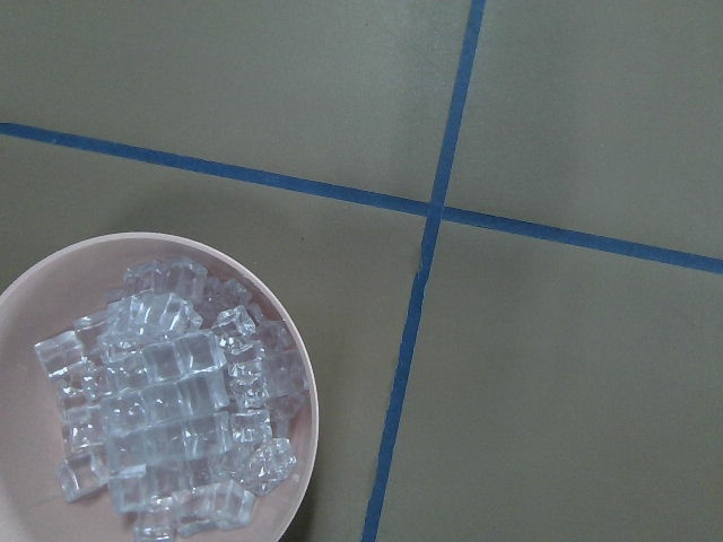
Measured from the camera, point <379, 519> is 36 centimetres away.
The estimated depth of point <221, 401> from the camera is 32 centimetres.
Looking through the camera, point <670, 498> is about 35 centimetres away.
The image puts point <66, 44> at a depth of 40 centimetres.
